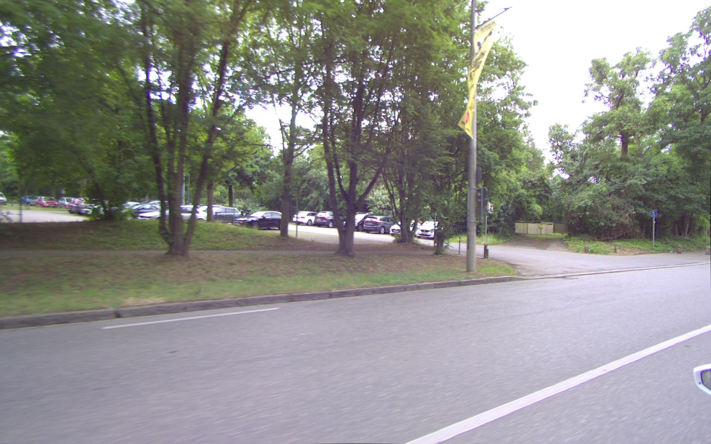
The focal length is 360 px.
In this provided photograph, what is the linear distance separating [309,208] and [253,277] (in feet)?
117

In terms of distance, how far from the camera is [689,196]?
2680 cm

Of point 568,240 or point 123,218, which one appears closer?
point 123,218

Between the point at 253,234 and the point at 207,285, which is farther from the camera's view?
the point at 253,234

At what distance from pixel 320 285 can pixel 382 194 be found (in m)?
30.5

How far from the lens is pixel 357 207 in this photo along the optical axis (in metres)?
13.3

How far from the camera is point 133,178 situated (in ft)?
55.0

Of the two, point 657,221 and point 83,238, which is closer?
point 83,238

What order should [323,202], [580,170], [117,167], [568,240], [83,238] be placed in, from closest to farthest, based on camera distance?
[83,238]
[117,167]
[568,240]
[580,170]
[323,202]

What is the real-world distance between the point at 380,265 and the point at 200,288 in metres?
5.98

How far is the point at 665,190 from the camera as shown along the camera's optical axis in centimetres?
2710

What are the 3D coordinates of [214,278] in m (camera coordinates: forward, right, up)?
(9.24, -3.64, -1.30)

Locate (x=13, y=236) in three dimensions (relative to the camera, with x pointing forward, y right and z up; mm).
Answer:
(13586, -12850, -421)

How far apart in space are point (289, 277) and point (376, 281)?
2.36m

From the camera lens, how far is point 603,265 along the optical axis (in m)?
15.2

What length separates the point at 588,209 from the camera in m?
26.2

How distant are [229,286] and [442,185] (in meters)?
11.8

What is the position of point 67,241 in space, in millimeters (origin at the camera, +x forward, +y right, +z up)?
(13974, -11138, -599)

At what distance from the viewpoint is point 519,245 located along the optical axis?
2508 centimetres

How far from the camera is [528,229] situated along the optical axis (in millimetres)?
29952

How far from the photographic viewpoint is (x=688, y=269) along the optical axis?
14.1 meters

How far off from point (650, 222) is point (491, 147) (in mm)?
22241

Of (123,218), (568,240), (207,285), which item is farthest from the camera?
(568,240)
